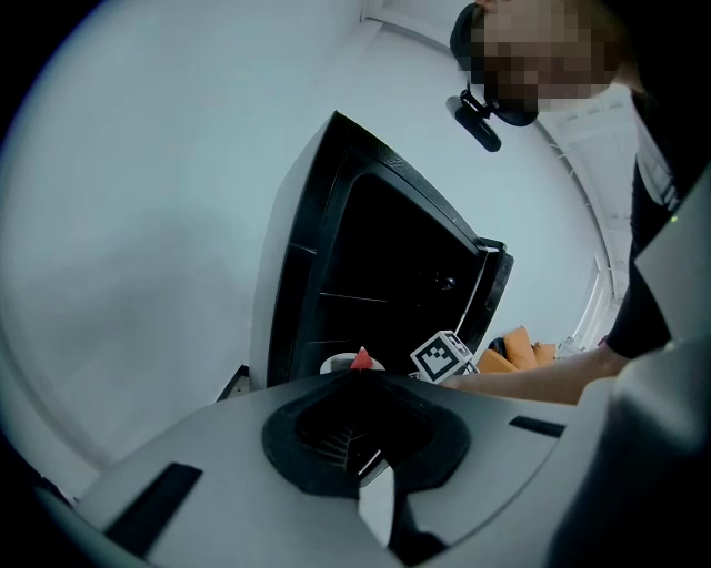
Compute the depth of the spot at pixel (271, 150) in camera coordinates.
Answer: roughly 56.2 cm
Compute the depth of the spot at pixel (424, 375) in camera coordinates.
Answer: roughly 22.9 cm
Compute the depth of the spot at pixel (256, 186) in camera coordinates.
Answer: roughly 57.6 cm
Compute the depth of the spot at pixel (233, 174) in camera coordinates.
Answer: roughly 43.6 cm
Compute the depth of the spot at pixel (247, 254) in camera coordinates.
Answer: roughly 64.5 cm
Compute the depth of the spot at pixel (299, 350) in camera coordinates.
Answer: roughly 15.6 cm
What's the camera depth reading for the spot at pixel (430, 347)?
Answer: roughly 24.4 cm
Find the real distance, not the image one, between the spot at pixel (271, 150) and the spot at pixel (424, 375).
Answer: roughly 92.5 cm
